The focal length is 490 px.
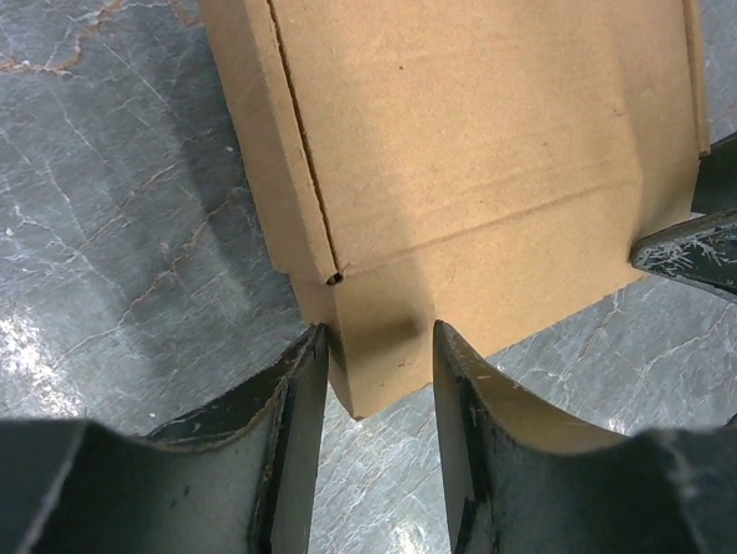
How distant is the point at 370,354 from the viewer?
144 millimetres

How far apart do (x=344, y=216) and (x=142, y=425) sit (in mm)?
98

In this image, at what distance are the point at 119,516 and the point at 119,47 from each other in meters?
0.156

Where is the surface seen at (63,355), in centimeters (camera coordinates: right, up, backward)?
(-9.2, -2.4, -14.9)

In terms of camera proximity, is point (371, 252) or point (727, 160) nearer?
point (371, 252)

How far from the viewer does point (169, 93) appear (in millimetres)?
160

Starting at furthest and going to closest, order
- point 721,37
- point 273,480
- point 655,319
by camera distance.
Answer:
point 721,37, point 655,319, point 273,480

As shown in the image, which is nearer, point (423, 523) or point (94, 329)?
point (94, 329)

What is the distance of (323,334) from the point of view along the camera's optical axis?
134 millimetres

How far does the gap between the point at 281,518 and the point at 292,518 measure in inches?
0.46

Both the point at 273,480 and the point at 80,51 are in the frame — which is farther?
the point at 80,51

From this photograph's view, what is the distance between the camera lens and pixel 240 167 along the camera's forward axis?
16.5 centimetres

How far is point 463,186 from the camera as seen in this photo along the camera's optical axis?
146 mm

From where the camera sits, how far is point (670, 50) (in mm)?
188

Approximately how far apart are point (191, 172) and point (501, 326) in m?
0.118

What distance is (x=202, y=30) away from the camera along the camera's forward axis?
164mm

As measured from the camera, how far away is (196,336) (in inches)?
6.52

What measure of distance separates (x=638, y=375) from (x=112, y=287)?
0.261 meters

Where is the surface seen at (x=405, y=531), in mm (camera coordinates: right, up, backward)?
(15, -106, -203)

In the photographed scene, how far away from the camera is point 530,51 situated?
0.509 feet

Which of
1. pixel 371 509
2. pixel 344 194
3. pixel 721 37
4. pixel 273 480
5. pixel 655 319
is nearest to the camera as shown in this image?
pixel 273 480

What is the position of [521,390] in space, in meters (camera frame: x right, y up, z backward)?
(0.029, -0.022, -0.092)

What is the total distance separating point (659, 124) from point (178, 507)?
0.690ft
